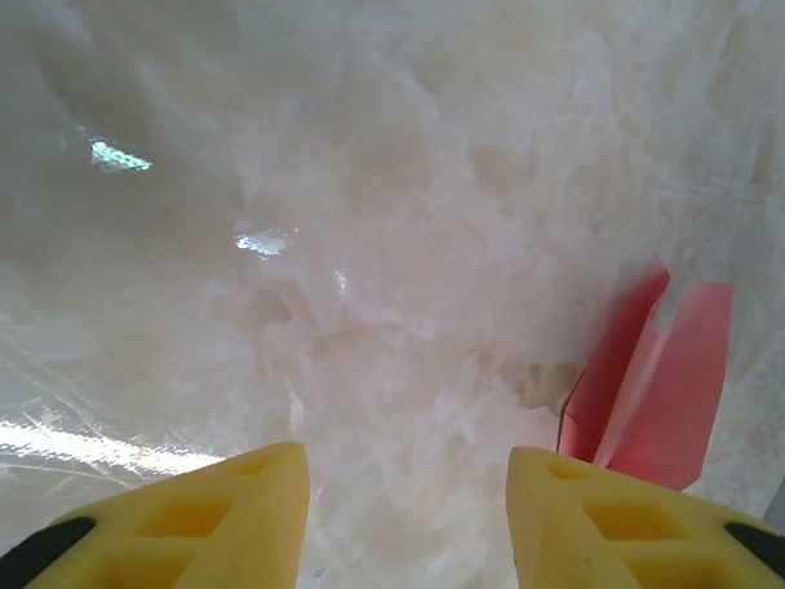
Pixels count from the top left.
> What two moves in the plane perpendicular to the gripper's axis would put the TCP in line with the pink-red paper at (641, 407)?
Right: 11.8 centimeters; down: 9.7 centimeters.
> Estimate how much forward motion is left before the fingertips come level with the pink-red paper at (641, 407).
13.5 centimeters.
